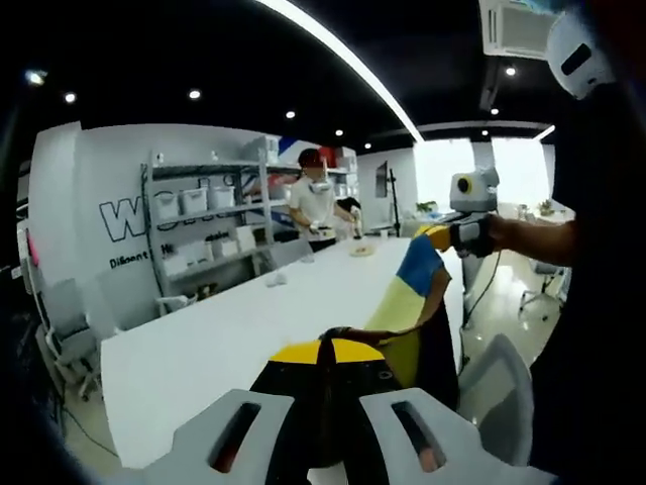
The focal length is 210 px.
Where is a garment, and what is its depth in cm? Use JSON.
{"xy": [317, 206], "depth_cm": 197.9}
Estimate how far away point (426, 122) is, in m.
3.993
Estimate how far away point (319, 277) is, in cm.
124.4
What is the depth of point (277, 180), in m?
3.599
